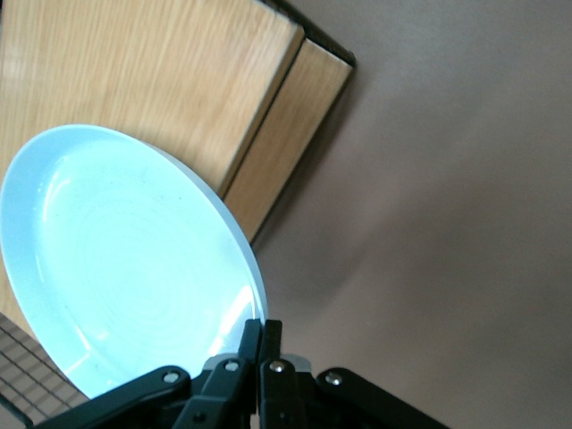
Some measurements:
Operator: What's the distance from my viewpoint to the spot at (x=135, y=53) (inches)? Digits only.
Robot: 6.6
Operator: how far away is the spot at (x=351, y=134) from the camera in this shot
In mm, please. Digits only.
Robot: 302
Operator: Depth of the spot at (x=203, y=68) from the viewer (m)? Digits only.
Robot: 0.159
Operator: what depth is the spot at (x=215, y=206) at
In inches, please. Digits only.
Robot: 5.9
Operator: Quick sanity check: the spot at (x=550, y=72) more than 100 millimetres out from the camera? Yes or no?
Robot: yes
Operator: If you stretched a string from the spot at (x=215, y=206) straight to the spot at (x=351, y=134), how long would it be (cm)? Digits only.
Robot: 18.8
